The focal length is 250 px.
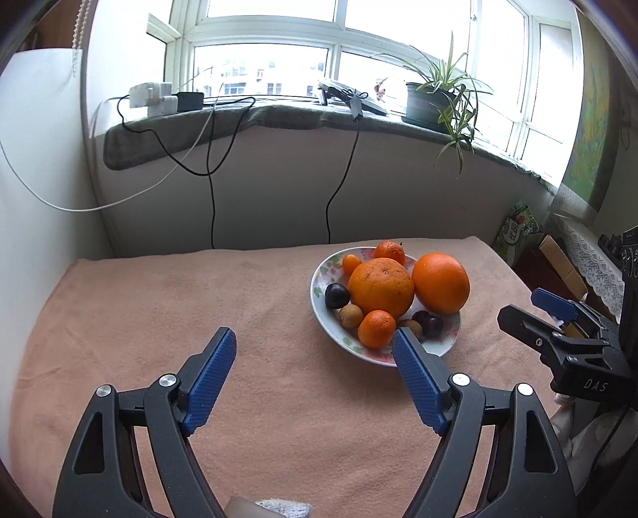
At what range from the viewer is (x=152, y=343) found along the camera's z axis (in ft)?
0.690

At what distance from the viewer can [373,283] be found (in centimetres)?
23.7

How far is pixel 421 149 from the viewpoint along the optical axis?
18.18 inches

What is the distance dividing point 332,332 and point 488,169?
668 mm

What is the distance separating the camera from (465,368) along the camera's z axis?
22.0 cm

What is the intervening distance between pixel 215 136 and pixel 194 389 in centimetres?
40.8

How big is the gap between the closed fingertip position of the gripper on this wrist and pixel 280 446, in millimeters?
116

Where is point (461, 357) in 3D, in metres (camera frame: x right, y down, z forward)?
(0.171, 0.107, 0.232)

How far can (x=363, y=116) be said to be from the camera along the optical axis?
399 mm

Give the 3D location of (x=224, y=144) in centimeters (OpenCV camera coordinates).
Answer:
(-15.4, -20.7, 36.5)

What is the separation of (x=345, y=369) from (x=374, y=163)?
15.80 inches

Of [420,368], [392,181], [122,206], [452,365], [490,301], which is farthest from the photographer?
[392,181]

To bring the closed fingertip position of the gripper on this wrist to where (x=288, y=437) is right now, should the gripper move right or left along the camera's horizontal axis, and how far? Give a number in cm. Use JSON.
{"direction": "left", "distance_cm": 2.0}

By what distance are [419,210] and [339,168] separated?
25.1cm

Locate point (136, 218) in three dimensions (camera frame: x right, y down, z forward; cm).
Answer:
(-36.4, -9.5, 39.9)

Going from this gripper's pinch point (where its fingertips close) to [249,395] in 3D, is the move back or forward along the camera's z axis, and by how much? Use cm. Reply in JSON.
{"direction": "forward", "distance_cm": 6.0}

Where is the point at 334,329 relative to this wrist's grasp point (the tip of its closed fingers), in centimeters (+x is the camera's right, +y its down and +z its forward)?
(1.9, 2.6, 9.5)

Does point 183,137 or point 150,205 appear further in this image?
point 150,205

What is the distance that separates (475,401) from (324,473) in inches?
5.94

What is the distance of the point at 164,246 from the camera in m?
0.451

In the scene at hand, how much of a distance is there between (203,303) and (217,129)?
0.290 metres

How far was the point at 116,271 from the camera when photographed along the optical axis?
0.910 ft

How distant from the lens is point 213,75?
32.06 inches

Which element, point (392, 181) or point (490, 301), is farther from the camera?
point (392, 181)

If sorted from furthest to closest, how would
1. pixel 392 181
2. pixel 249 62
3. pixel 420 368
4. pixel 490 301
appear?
pixel 249 62, pixel 392 181, pixel 490 301, pixel 420 368

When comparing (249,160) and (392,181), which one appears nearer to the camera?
(249,160)

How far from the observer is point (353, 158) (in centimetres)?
44.3
